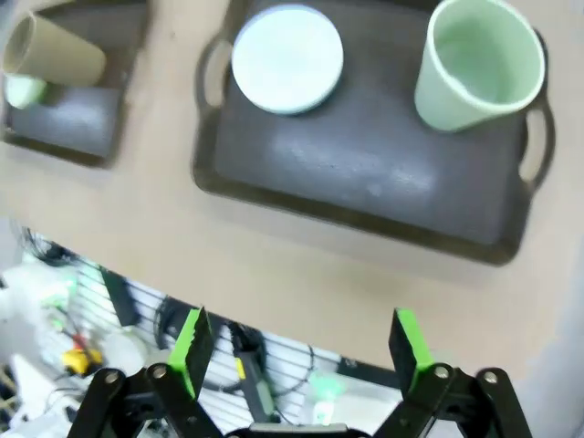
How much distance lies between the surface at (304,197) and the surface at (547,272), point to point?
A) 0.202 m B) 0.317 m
B) 0.317 m
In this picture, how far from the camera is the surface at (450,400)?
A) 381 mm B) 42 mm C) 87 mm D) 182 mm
C) 87 mm
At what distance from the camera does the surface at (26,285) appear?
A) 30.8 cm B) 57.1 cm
B) 57.1 cm
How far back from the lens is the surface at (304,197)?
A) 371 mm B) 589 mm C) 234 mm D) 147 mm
A) 371 mm
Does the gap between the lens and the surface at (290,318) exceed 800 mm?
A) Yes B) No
B) No
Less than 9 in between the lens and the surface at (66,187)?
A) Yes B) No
B) No
